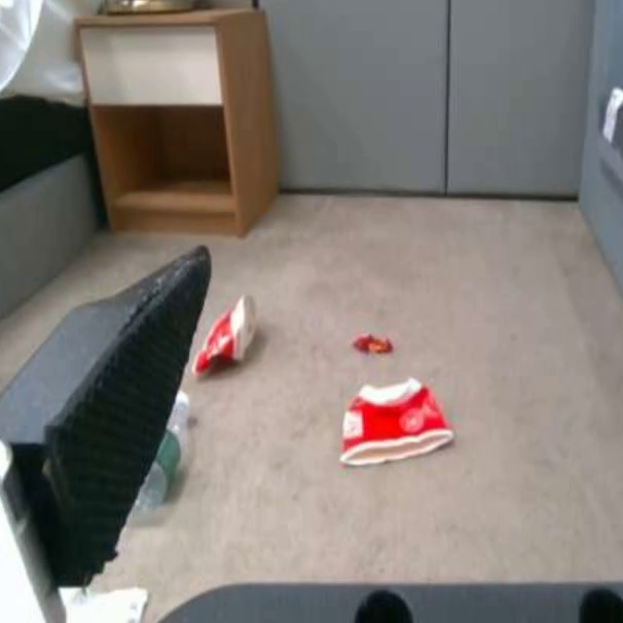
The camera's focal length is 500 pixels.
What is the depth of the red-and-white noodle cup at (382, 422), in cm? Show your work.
Actual size ≈ 15.6 cm
Opposite edges: (342, 429), (443, 413)
Size in pixels = sqrt((443 - 342)^2 + (429 - 413)^2) = 102 px
Distance = focal length * actual size / size in pixels = 500 * 15.6 / 102 = 76.5 cm
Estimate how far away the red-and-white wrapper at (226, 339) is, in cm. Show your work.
Actual size ≈ 7.2 cm
Opposite edges: (210, 330), (246, 351)
Size in pixels = sqrt((246 - 210)^2 + (351 - 330)^2) = 42 px
Distance = focal length * actual size / size in pixels = 500 * 7.2 / 42 = 85.7 cm
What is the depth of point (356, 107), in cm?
159.8
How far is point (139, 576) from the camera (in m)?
0.595
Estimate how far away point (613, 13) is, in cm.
123.3
